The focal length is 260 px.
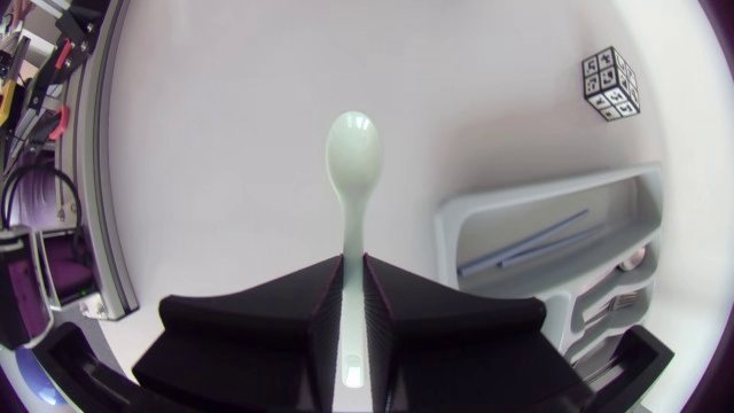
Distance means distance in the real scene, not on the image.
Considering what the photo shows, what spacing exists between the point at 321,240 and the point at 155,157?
0.17 metres

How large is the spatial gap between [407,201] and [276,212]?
0.10 m

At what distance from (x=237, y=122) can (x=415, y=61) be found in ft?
0.49

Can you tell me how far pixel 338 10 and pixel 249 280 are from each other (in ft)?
0.78

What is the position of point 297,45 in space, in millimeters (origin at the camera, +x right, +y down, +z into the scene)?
(-48, -122, 186)

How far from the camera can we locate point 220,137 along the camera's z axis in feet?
0.60

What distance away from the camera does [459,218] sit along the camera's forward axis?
0.521ft

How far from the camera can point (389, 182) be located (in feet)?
0.62

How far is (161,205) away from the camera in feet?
0.59

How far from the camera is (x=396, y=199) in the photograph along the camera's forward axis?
0.19 metres

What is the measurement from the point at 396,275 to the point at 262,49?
0.20 meters

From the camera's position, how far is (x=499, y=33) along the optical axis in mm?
197

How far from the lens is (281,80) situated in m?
0.19

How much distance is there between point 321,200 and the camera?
18.8 centimetres

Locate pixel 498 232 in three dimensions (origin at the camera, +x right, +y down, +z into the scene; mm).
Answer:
(118, 32, 193)

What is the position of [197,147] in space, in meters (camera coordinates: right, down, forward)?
(-0.129, -0.037, 0.182)

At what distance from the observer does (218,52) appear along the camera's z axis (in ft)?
0.60

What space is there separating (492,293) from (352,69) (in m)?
0.21
